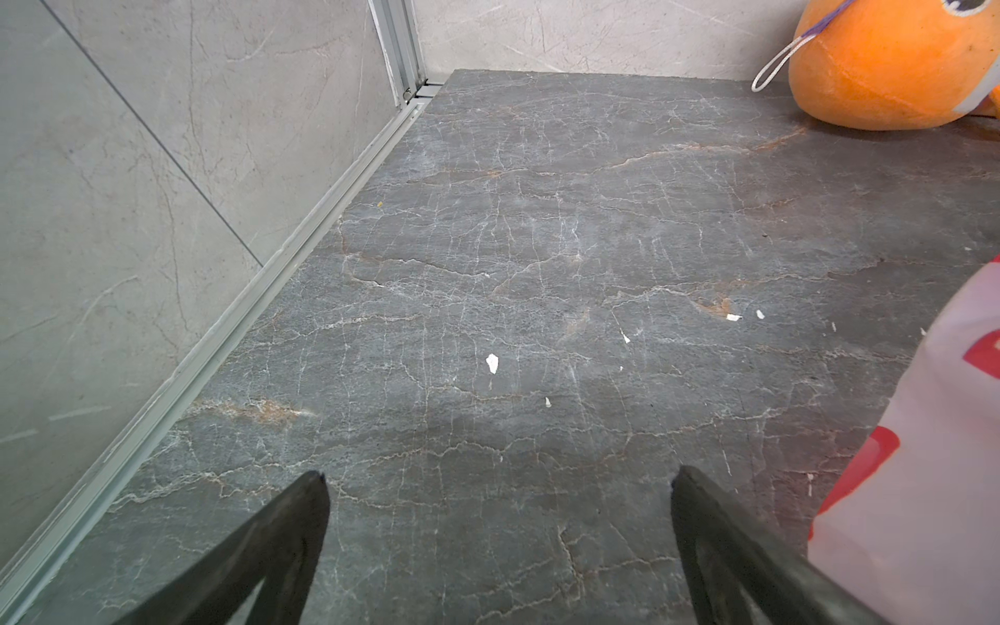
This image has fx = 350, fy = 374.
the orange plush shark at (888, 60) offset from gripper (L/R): 24.5cm to the right
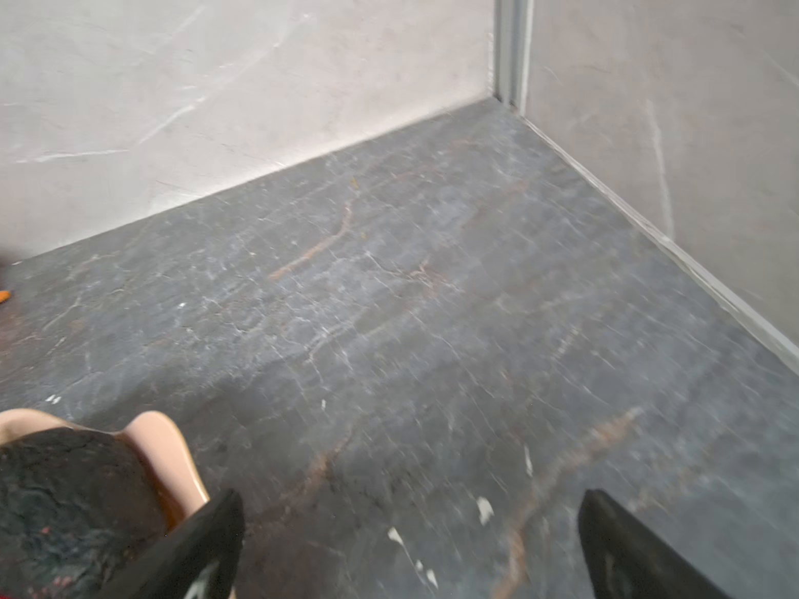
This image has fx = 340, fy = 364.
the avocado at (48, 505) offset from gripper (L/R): 14.0cm to the left
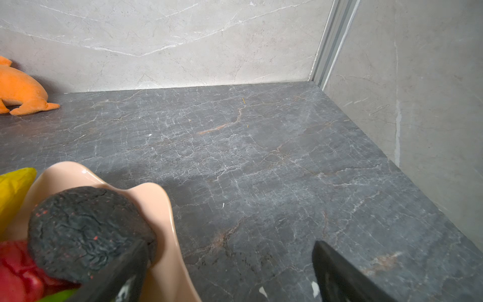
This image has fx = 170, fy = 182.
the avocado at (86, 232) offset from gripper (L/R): 8.8cm to the left
